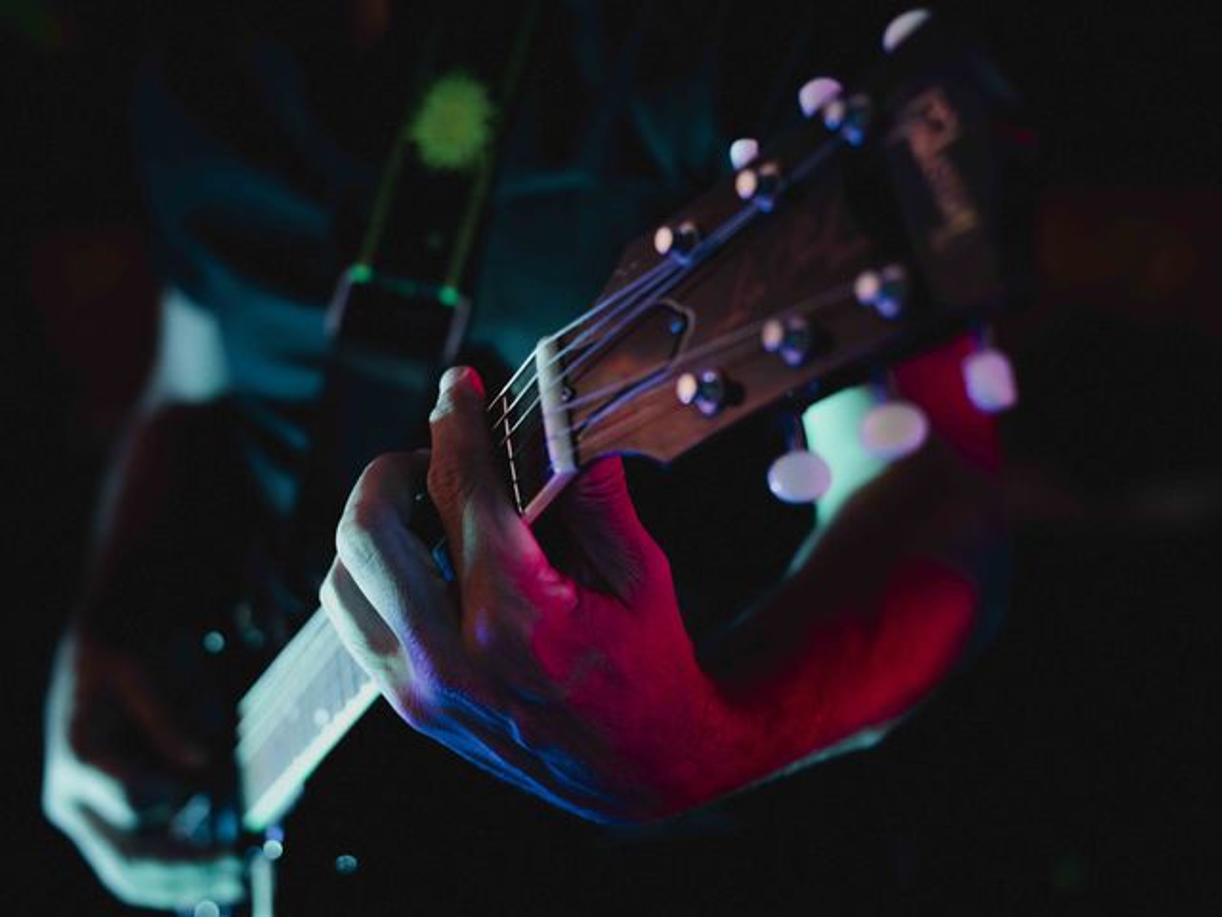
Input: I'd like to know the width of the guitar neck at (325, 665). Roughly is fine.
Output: around 4 cm
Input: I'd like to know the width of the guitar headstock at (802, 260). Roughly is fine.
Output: around 8 cm
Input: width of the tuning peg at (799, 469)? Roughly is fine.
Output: around 2 cm
